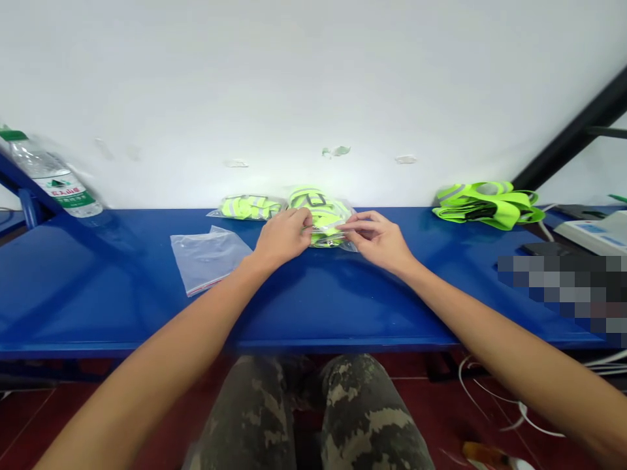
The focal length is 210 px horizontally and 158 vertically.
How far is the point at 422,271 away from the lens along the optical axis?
28.8 centimetres

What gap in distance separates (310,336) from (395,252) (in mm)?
194

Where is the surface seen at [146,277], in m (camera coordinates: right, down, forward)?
(-0.502, 0.168, 0.557)

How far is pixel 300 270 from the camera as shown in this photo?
1.231ft

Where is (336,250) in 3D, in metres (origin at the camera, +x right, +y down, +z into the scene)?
(0.040, 0.039, 0.392)

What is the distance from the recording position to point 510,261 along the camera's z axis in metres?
0.384

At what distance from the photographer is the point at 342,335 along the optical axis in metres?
0.295

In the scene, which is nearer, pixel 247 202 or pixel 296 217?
pixel 296 217

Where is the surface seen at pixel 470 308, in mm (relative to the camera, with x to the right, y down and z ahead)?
(176, 111, 255)

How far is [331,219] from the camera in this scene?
1.172 feet

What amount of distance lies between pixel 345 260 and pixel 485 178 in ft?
1.500

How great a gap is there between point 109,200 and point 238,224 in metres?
0.368

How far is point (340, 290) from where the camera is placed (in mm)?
360

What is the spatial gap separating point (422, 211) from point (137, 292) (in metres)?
0.864

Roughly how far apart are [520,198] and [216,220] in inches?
26.94

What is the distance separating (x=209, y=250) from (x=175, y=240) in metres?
0.074

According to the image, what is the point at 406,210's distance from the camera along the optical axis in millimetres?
626

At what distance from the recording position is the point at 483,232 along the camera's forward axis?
0.544m

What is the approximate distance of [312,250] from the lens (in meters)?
0.383
